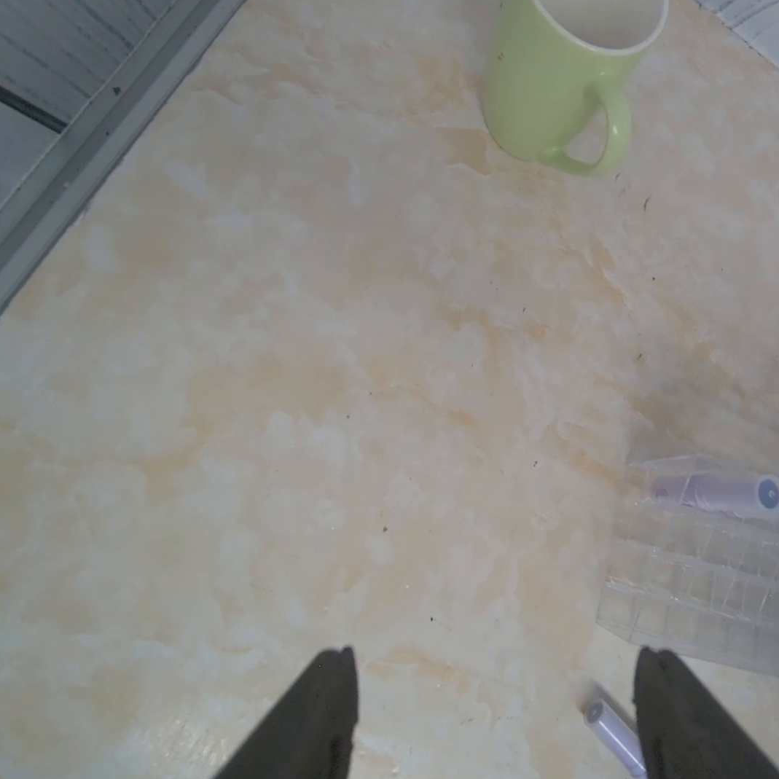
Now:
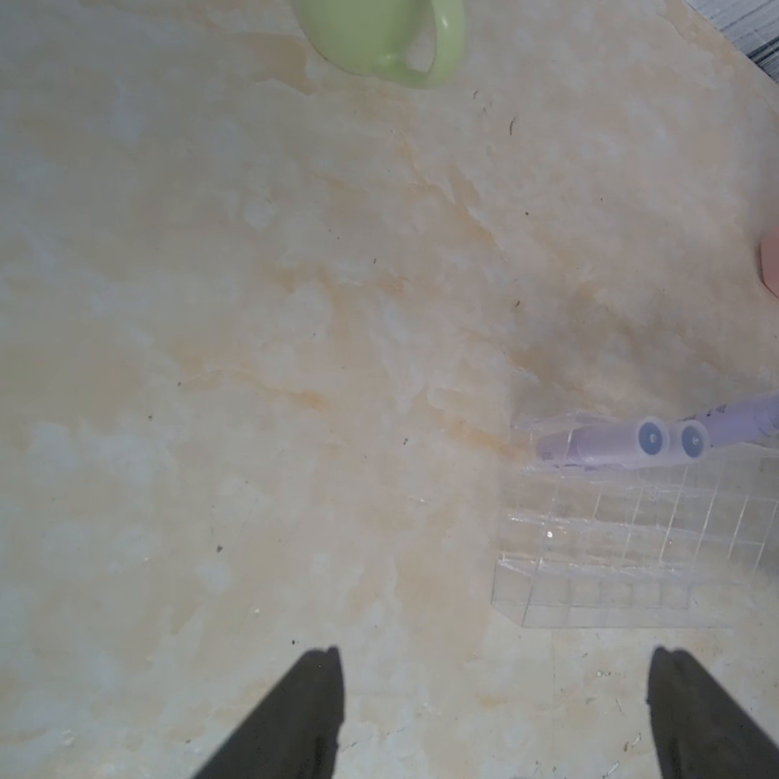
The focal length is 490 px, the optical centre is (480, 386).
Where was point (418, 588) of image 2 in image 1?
[536, 594]
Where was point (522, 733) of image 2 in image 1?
[616, 748]
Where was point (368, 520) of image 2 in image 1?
[500, 527]
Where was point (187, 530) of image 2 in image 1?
[364, 510]
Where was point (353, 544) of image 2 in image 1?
[486, 545]
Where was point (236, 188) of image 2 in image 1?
[424, 244]
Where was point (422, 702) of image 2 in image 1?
[531, 697]
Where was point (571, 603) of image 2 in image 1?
[670, 636]
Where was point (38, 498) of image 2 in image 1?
[268, 467]
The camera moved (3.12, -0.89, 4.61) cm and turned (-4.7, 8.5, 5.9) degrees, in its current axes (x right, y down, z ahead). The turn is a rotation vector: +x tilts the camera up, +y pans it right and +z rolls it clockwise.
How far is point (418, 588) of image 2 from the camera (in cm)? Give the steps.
Same point in image 1: (536, 594)
Lens distortion: small, but non-square pixels can throw off triangulation
Depth ≈ 25.0 cm
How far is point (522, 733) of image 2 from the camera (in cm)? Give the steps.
Same point in image 1: (616, 748)
Lens distortion: small, but non-square pixels can throw off triangulation
Depth ≈ 26.4 cm
